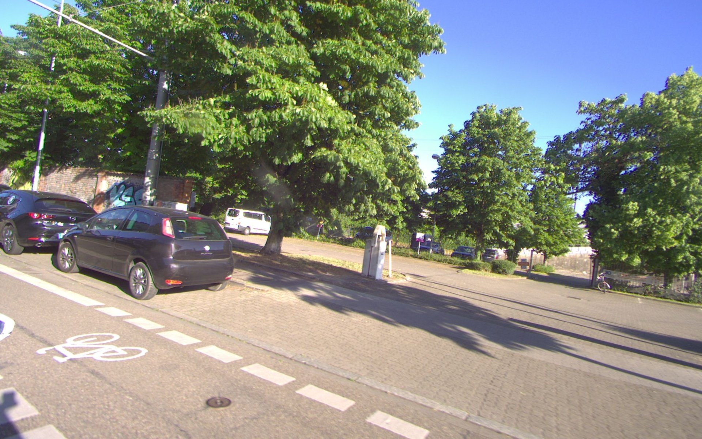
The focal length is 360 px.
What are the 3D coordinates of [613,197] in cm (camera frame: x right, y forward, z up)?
(1900, 2625, 227)

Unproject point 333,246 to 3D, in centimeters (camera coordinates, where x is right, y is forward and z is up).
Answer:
(-162, 3029, -135)

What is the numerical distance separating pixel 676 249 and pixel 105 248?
86.6 feet

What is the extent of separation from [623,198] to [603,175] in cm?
620

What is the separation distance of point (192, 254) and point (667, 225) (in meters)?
24.2

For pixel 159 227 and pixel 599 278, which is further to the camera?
pixel 599 278

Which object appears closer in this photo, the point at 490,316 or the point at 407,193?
the point at 490,316

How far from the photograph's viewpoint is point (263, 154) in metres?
9.16

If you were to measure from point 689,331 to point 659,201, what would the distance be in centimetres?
1455

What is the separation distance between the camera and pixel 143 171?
13.1m

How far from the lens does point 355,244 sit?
30039 millimetres

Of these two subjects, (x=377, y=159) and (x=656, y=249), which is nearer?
(x=377, y=159)

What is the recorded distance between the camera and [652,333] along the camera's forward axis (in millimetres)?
8704

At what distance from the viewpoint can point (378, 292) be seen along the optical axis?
865 centimetres

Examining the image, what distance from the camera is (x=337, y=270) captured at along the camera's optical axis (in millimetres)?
11033

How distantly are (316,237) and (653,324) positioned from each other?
24.9m

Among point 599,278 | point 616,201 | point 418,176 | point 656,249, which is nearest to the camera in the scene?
point 418,176

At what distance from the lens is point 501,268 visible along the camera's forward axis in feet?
75.3

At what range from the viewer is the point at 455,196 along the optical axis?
25.5 m

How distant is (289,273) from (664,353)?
7904 millimetres

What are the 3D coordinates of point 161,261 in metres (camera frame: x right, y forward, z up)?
(-3.10, 5.85, -0.49)

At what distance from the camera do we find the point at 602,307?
13645mm

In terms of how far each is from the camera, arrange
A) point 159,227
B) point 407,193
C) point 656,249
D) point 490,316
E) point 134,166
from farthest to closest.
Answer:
point 656,249 → point 134,166 → point 407,193 → point 490,316 → point 159,227
